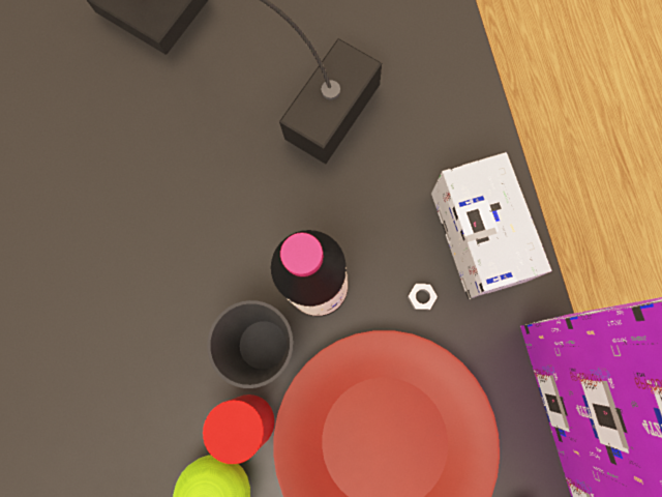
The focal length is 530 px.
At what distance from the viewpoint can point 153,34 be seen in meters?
0.613

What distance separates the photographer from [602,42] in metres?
1.491

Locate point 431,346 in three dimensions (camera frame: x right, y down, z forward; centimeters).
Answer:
(10.4, 10.1, 54.0)

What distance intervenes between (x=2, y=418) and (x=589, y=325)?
0.580 meters

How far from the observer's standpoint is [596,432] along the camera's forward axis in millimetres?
430

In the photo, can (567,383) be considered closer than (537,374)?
Yes

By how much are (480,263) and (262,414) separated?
250 millimetres

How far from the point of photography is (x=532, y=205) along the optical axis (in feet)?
1.916

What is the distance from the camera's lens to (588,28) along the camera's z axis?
4.927 feet

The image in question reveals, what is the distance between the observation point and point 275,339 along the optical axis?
22.16 inches

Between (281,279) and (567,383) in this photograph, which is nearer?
(281,279)

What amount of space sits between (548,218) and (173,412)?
1.152 meters

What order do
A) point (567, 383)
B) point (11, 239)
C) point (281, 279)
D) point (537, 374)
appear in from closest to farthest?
point (281, 279) → point (567, 383) → point (537, 374) → point (11, 239)

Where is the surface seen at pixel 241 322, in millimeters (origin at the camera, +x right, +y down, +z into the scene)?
(-92, 76, 543)

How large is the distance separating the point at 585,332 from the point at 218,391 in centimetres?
36.1

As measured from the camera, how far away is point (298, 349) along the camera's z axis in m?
0.564

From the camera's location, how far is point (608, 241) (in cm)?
137.9
